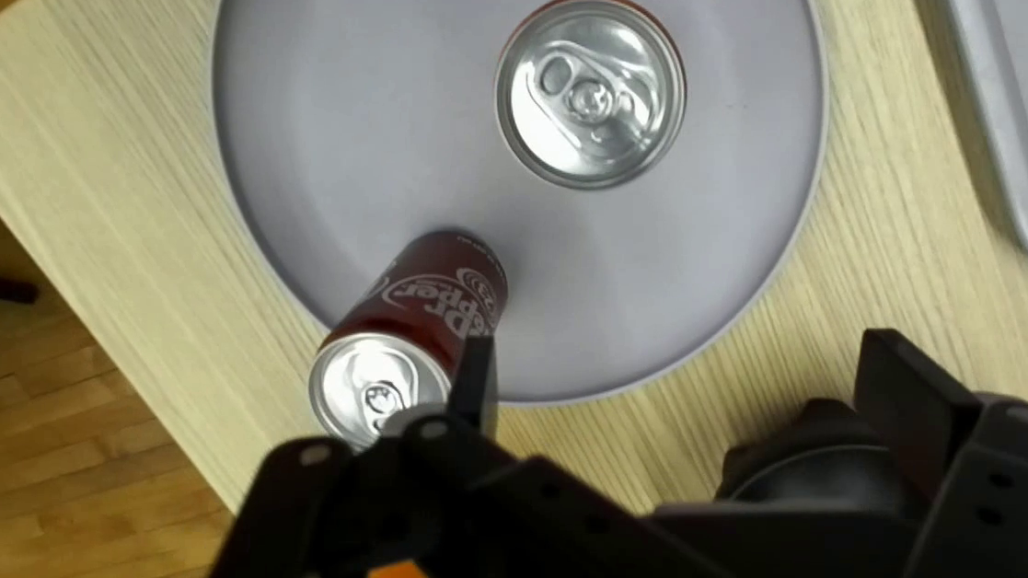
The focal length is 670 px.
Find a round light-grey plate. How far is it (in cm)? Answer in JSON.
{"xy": [358, 40], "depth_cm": 29.5}
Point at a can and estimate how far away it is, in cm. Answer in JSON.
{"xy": [432, 303], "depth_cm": 25.7}
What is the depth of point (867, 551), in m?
0.090
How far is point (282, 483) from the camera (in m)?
0.101
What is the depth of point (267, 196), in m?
0.319
